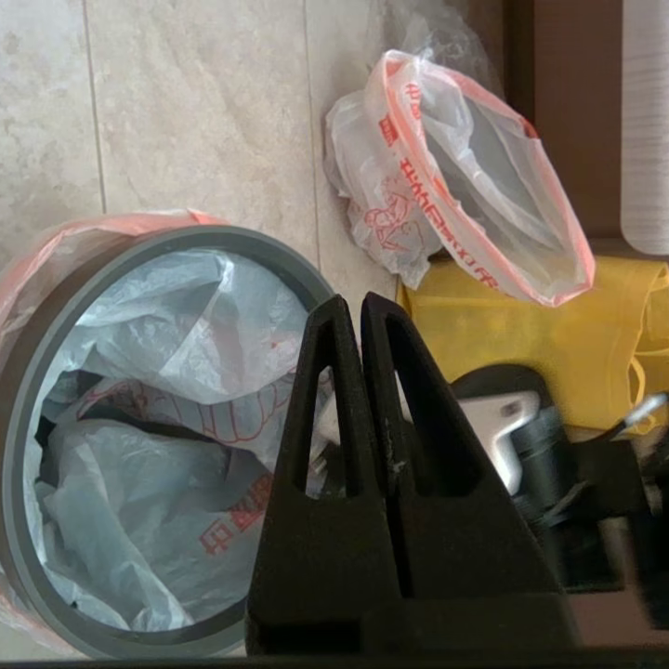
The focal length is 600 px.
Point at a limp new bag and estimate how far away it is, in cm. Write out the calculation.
Location: (439, 168)
Edge pixels: (382, 56), (494, 287)
Span in pixels = √((494 - 382)² + (287 - 56)²) = 257 px
True span ≈ 30.7 cm
Depth = focal length · true span / span in pixels = 600 · 30.7 / 257 = 71.7 cm
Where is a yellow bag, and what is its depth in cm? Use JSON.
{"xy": [596, 342], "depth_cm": 74.5}
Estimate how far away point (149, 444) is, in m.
0.410
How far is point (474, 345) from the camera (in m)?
0.864
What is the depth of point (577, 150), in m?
1.058
